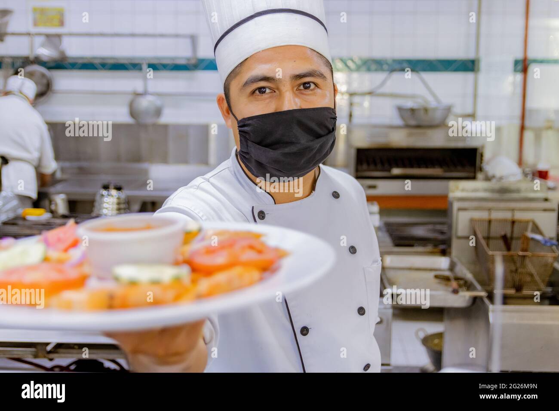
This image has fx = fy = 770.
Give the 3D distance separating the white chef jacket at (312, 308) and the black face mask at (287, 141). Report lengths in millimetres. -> The distance is about 268 millimetres.
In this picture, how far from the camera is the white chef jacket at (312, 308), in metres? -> 1.172 metres or so.
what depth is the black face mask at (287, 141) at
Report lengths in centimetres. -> The camera is 107.6 centimetres from the black face mask at (287, 141).
